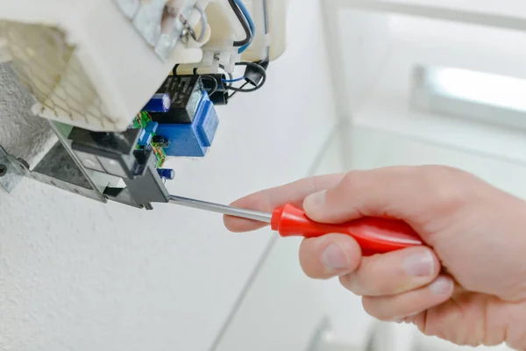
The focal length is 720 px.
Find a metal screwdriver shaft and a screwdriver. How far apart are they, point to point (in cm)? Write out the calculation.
Metal screwdriver shaft: pixel (222, 209), depth ≈ 45.0 cm
Screwdriver: pixel (308, 227), depth ≈ 44.4 cm
Difference in the image plane ≈ 5.4 cm
Depth difference = 45.0 - 44.4 = 0.6 cm
Straight-line distance = √(difference in the image plane² + depth difference²) = √(5.4² + 0.6²) = 5.4 cm
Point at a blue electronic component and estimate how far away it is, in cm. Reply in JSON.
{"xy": [192, 132], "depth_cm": 44.2}
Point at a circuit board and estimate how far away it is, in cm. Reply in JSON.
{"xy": [152, 146], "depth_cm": 44.8}
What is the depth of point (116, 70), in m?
0.34
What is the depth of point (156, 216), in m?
0.52
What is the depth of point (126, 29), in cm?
34.4
